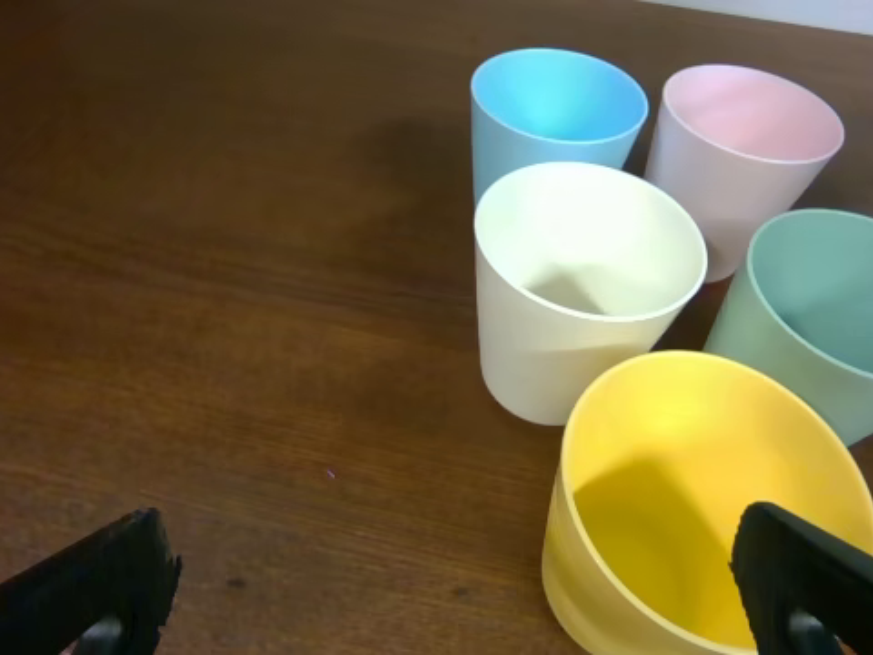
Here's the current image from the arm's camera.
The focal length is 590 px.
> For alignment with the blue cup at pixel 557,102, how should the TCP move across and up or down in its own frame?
0.047 m right, 0.045 m up
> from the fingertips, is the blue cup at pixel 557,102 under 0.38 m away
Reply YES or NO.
YES
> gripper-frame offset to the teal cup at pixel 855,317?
0.156 m right, 0.025 m down, 0.139 m forward
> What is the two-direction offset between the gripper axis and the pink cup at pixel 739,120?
0.135 m right, 0.037 m up
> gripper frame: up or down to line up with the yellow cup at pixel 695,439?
down
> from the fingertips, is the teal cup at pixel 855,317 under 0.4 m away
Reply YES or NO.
YES
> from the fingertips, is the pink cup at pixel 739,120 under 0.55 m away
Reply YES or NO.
YES
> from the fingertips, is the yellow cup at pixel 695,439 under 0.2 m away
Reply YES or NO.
YES
